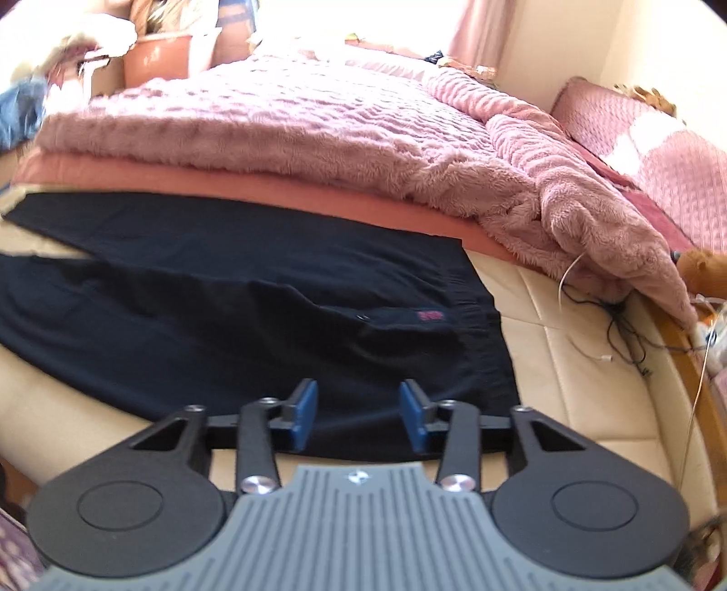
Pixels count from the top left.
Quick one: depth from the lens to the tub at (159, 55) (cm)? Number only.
133.3
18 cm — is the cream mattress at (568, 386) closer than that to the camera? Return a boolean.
false
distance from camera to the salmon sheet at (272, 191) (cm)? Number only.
56.7
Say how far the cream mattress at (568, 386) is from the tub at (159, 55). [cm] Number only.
233.7
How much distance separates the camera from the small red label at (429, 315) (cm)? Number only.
39.3
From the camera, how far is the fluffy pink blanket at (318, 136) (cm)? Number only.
56.1
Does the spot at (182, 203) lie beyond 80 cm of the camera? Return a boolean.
false
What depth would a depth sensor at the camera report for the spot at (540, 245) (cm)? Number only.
53.1
